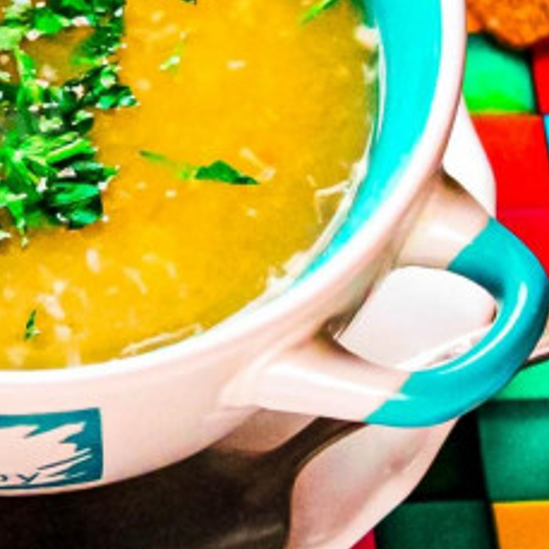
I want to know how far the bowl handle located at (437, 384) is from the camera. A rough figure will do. Around 40 cm.
